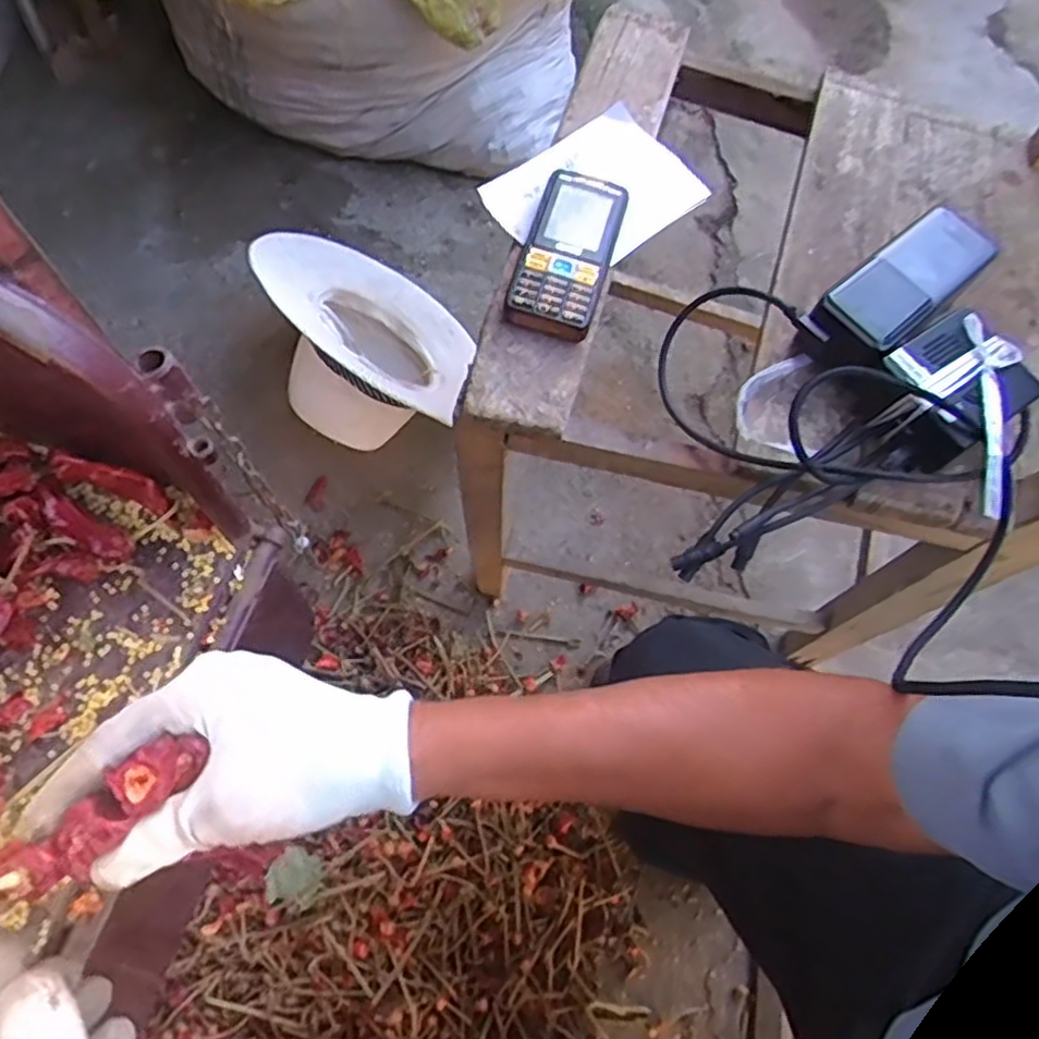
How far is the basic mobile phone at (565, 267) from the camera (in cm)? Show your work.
Edges: (591, 177), (541, 333)
Real size across the line of sight ≈ 11.2 cm
Size in pixels = √((591 − 541)² + (333 − 177)²) = 164 px
Focal length ≈ 740 px
Distance = focal length × real size / size in pixels = 740 × 11.2 / 164 = 50.5 cm
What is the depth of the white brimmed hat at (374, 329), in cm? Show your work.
Edges: (249, 246), (453, 423)
Real size across the line of sight ≈ 31.9 cm
Size in pixels = √((453 − 249)² + (423 − 246)²) = 270 px
Distance = focal length × real size / size in pixels = 740 × 31.9 / 270 = 87.4 cm
